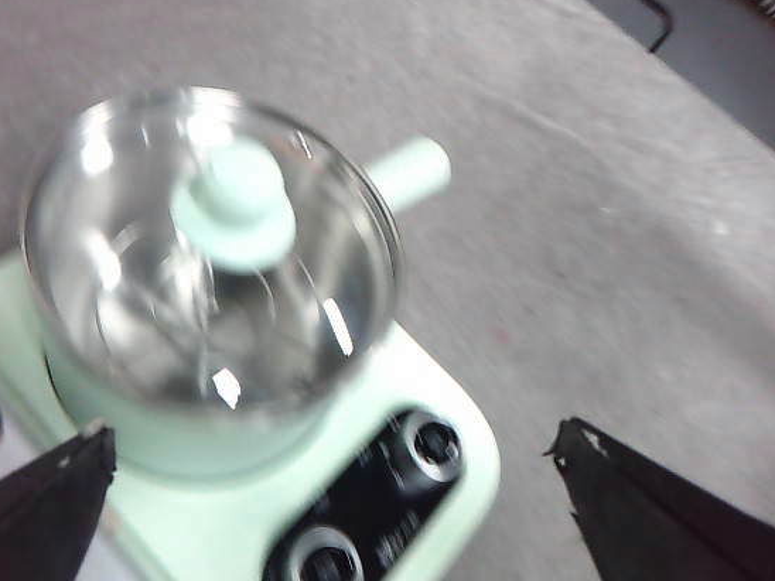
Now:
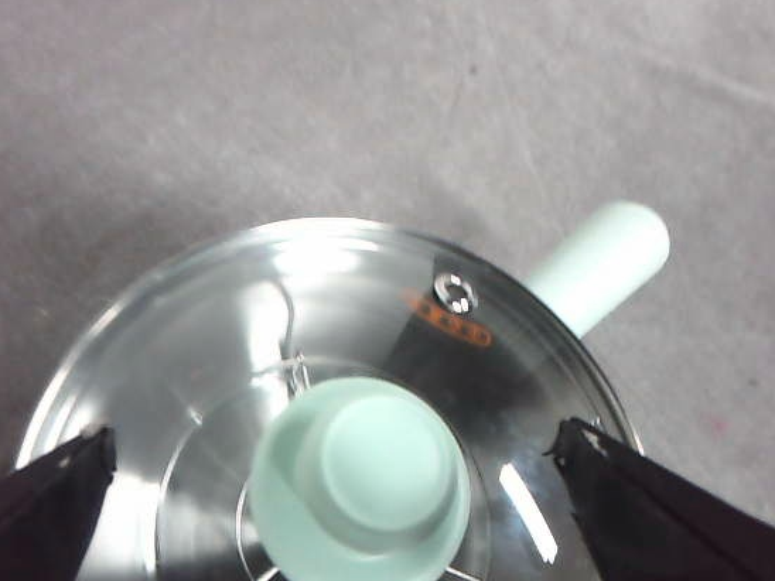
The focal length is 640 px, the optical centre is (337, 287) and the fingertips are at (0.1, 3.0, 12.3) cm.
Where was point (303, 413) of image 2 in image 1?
[206, 167]
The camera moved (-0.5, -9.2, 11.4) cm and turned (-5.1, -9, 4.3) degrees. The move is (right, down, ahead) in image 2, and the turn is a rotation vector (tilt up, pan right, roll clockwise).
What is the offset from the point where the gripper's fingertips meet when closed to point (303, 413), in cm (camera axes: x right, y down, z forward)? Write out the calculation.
Same point in image 1: (206, 167)
Lens distortion: small
Corrected for the turn = (206, 167) rotated by (5.1, 9, -4.3) degrees = (296, 116)
Shift in y = 116 − 413 = -297 px
Pixels from centre = 116 − 287 = -171 px
Depth = (focal length × move down − pixels from centre × move ahead) ÷ shift = (640 × (-9.2) − (-171) × 11.4) ÷ (-297) = (-5888 − (-1949.4)) ÷ (-297) = -3938.6 ÷ (-297) = 13.3 cm
Right of the camera = (x − centre x) × depth ÷ focal length = (303 − 337) × 13.3 ÷ 640 = -0.7 cm
Down from the camera = (y − centre y) × depth ÷ focal length = (413 − 287) × 13.3 ÷ 640 = 2.6 cm
From the fingertips = (right, down, depth) − fingertips = (-0.7, 2.6, 13.3) − (0.1, 3.0, 12.3) = (-0.8, -0.4, 1.0) cm
Is that point where the fingertips would close? maybe
